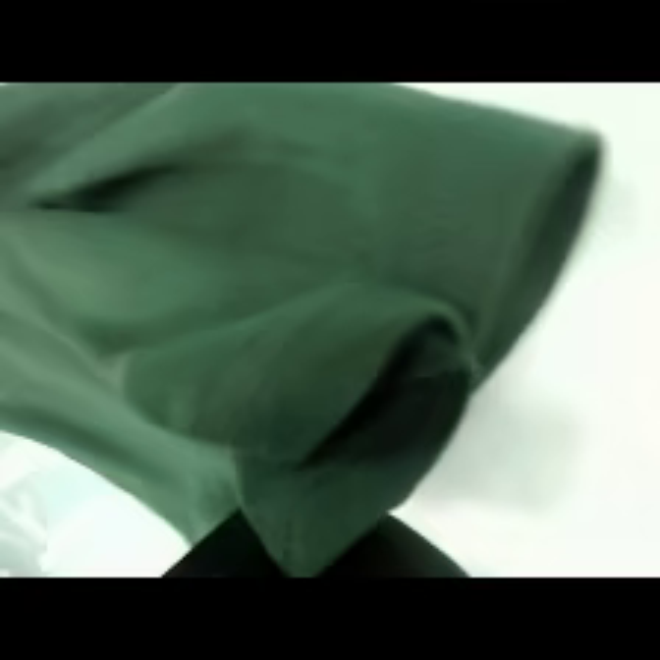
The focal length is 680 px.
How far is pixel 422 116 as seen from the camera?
5.70 inches

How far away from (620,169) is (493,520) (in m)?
0.11

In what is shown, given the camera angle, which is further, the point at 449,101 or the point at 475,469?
the point at 475,469

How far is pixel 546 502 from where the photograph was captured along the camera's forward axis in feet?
0.62

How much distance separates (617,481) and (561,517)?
0.075 ft

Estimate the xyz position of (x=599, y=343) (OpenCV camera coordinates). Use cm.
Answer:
(7.1, -0.5, 15.4)

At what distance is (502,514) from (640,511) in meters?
0.04

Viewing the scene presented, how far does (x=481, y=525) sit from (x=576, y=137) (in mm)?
122

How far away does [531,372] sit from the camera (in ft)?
0.56

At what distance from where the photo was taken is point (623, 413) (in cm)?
16.1

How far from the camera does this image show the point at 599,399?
0.532 feet

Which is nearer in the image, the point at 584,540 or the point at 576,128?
the point at 576,128

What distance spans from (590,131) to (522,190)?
0.02 m

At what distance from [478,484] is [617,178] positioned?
99mm

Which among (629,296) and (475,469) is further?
(475,469)

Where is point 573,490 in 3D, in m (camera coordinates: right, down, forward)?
(0.077, 0.033, 0.181)

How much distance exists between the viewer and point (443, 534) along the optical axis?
0.22 m

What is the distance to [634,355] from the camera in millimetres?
151

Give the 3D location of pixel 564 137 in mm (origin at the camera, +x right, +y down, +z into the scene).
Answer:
(55, -46, 135)

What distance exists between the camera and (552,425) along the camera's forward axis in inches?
6.87

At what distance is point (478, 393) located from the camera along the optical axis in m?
0.18
